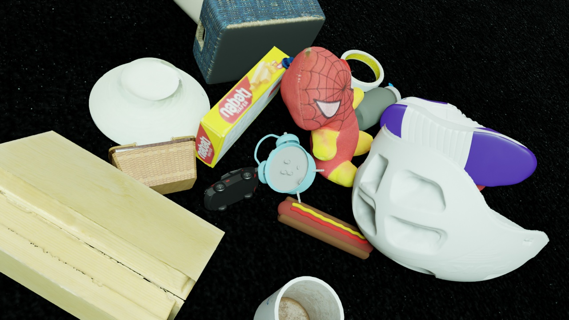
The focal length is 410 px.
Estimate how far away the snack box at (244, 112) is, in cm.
63.2
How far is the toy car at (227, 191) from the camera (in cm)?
58.7
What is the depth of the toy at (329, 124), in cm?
61.5
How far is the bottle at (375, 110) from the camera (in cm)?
74.1
